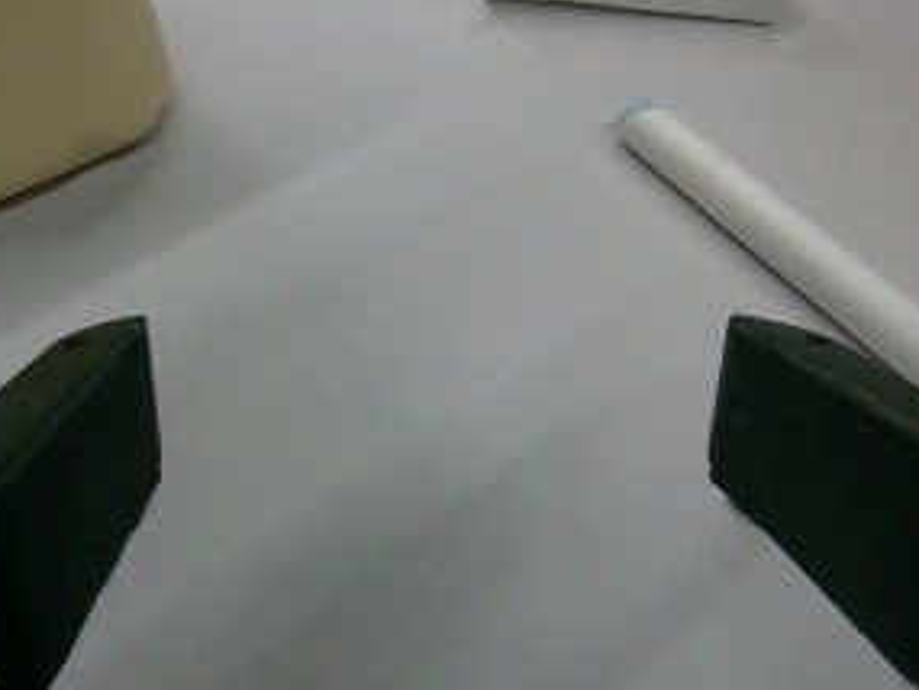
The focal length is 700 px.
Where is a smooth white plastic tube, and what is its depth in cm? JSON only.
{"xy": [843, 285], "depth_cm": 14.8}
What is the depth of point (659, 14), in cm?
21.9
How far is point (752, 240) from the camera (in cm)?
16.1
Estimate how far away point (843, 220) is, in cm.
17.0
